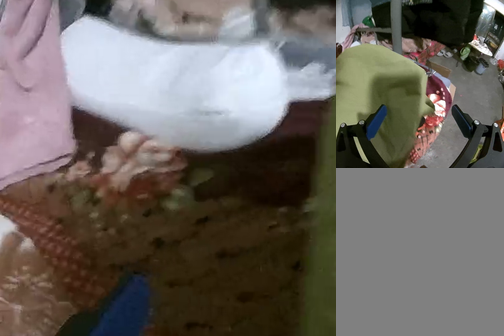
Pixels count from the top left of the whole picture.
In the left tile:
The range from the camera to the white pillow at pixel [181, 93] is 44.7 centimeters.
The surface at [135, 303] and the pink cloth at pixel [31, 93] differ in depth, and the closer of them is the surface at [135, 303].
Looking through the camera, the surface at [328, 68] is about 43.3 centimeters away.
